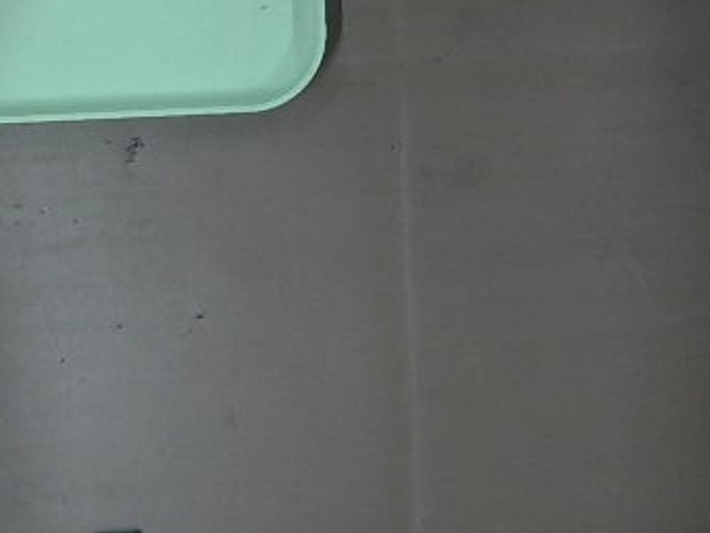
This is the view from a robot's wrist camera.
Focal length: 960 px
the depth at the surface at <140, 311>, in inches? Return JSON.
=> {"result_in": 17.6}
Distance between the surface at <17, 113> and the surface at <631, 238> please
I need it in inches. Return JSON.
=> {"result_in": 11.2}
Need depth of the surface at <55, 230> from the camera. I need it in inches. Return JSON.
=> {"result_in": 17.3}
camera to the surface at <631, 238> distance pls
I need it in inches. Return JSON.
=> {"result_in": 17.5}
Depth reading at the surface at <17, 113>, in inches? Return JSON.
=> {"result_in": 16.7}
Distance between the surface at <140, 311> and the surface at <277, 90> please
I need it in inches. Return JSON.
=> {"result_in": 4.7}
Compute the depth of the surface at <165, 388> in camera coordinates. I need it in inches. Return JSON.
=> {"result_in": 18.0}
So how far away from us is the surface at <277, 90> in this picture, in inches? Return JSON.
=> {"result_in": 16.7}
